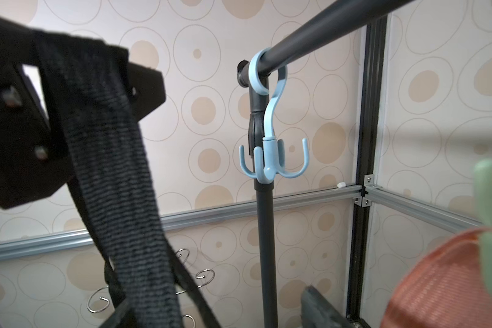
If I want to set a napkin beside the pink strap seen at [442, 325] on the side away from the blue hook seen at [268, 157], which side of the pink strap seen at [442, 325] is that in the image, left or right?
right

With columns numbered from the left edge, is the column shift that would bring the pink strap seen at [442, 325] to the centre positive or negative?
negative

On which side of the blue hook seen at [268, 157], right or left as the camera sees it, should a brace go so it doesn't tip when the gripper pushes it sideways?
right

Would the blue hook seen at [268, 157] need a longer hook than the pink strap seen at [442, 325] to pull it in to the camera?
yes

